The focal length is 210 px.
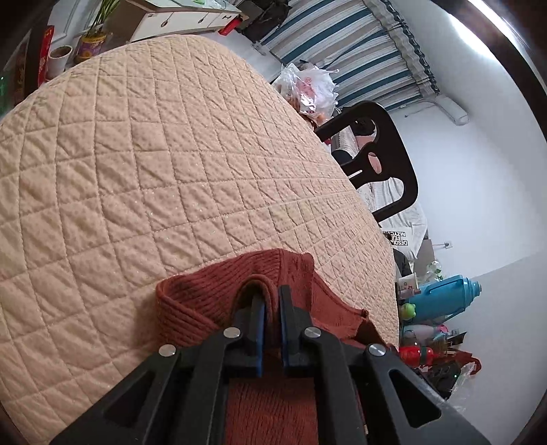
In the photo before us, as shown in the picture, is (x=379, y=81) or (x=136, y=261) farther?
(x=379, y=81)

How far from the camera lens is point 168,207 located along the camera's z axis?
13.2 centimetres

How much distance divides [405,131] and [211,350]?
3.949m

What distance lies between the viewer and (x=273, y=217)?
21.3 centimetres

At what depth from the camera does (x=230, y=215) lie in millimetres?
172

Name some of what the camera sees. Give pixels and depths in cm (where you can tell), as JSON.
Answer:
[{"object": "black chair", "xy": [382, 164], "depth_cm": 56.8}, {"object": "blue flask", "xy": [448, 294]}, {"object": "beige quilted cloth", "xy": [170, 154], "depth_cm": 14.1}, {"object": "rust-red ribbed knit garment", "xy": [204, 301], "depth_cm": 11.8}]

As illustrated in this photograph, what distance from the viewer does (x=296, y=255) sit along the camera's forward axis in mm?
198

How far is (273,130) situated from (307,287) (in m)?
0.210

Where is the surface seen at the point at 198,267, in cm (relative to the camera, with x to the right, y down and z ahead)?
(-4.9, 2.1, 13.7)

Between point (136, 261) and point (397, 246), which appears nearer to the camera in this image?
point (136, 261)

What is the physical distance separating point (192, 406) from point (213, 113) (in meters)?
0.232

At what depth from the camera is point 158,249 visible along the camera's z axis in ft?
0.390

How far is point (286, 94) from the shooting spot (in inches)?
40.90

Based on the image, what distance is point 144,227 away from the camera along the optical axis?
0.377 ft

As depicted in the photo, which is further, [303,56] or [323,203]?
[303,56]

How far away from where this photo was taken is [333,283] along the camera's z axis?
0.893ft

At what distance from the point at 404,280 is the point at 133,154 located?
86.2 cm

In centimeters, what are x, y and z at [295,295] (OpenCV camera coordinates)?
(2.5, 5.7, 19.5)
